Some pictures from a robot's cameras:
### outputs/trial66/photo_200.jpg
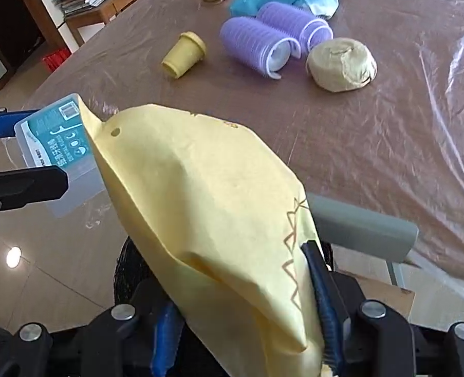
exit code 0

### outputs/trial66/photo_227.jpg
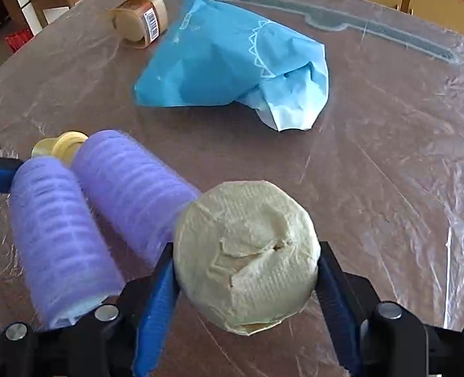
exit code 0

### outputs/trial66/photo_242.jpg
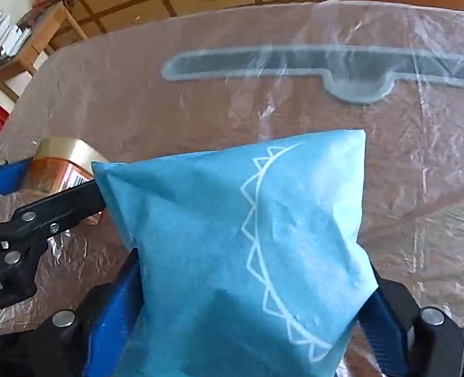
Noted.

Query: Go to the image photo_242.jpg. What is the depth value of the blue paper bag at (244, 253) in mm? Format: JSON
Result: {"answer_mm": 86}
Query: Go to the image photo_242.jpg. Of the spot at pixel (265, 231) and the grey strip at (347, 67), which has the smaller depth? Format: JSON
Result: {"answer": "spot at pixel (265, 231)"}
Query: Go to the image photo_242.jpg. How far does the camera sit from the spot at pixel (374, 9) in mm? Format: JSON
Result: {"answer_mm": 182}
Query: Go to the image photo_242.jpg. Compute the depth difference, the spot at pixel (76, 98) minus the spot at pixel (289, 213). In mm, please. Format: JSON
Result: {"answer_mm": 152}
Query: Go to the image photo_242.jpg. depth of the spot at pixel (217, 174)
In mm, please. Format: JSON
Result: {"answer_mm": 97}
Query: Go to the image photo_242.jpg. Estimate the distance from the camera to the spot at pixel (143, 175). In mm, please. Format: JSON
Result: {"answer_mm": 104}
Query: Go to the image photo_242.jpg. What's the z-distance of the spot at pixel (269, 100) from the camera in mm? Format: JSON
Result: {"answer_mm": 172}
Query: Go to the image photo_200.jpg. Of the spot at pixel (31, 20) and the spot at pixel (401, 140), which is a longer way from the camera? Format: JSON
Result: {"answer": "spot at pixel (31, 20)"}
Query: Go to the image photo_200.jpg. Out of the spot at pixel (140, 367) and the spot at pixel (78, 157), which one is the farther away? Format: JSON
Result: {"answer": "spot at pixel (78, 157)"}
